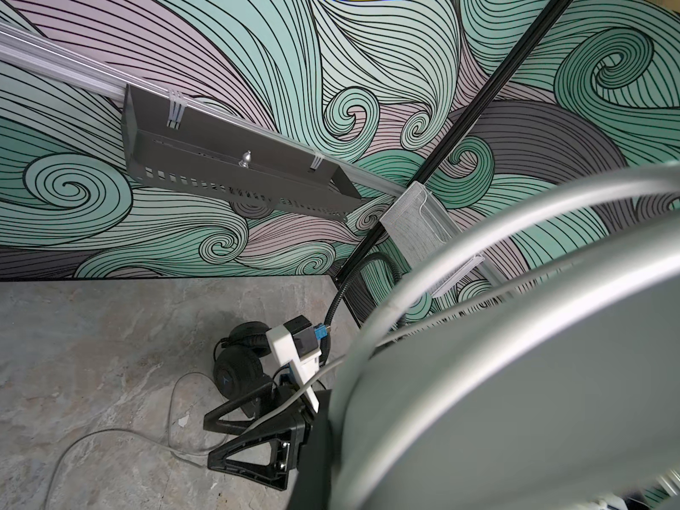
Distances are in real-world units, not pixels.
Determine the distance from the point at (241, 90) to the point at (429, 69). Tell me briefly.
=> Approximately 417mm.
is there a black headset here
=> Yes.
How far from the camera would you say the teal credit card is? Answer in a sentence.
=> No teal credit card in view, so I can't say.
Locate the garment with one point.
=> I can't tell, because I don't see any garment.
